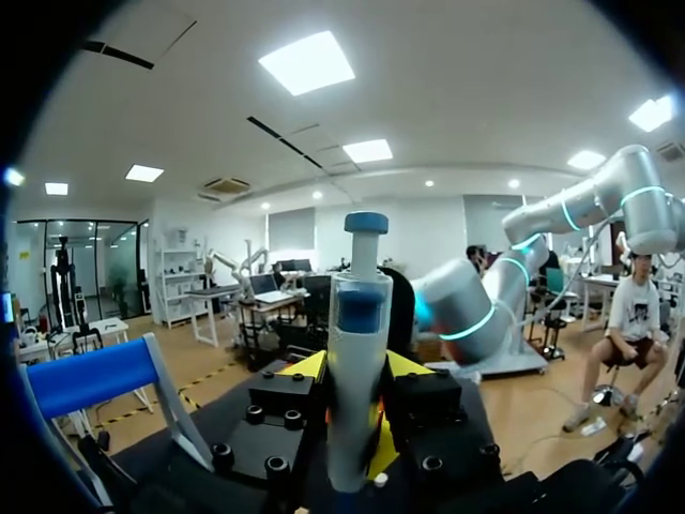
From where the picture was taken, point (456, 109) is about 1.8 m away.
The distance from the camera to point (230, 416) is 0.4 m.
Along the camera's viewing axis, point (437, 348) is 2.1 m out.
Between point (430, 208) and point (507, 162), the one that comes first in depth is point (507, 162).
